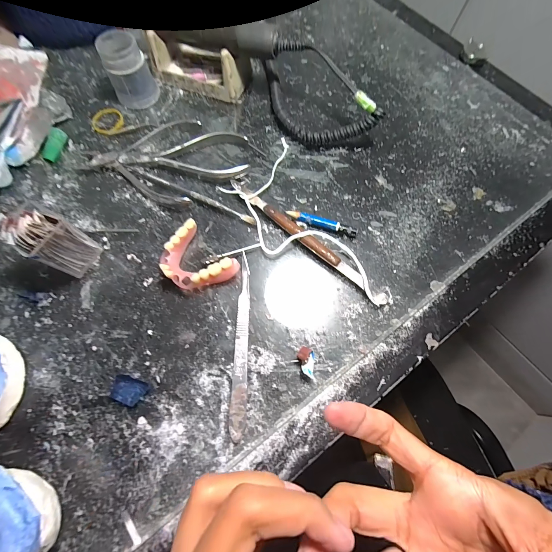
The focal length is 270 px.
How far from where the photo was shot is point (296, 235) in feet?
0.778

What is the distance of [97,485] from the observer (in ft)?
0.593

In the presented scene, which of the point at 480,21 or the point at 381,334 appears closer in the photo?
the point at 381,334

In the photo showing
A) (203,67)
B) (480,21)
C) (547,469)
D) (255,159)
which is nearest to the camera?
(547,469)

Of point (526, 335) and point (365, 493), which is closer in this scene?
point (365, 493)

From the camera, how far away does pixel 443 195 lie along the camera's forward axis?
270 mm

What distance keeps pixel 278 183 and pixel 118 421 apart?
0.238 m

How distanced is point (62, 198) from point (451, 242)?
1.190 ft

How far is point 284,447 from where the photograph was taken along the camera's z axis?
7.64 inches

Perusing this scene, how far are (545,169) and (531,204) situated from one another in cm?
5.3

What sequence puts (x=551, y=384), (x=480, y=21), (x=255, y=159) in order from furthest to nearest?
(x=551, y=384), (x=480, y=21), (x=255, y=159)

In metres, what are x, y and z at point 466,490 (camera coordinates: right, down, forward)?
(0.082, 0.092, 0.117)

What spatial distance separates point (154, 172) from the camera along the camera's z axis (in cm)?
26.6

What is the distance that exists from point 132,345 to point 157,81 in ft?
0.946

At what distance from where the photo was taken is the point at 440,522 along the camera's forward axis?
120 mm

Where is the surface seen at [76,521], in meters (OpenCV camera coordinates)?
(-0.126, 0.155, 0.173)

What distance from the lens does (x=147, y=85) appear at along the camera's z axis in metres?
0.285

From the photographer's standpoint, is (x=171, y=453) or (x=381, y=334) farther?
(x=381, y=334)

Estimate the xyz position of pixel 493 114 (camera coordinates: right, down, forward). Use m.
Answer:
(0.247, -0.184, 0.311)

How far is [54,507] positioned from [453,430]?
0.583m

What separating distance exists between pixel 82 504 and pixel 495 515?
0.754ft

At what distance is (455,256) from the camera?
0.248m

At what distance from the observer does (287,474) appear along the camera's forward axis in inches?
7.41
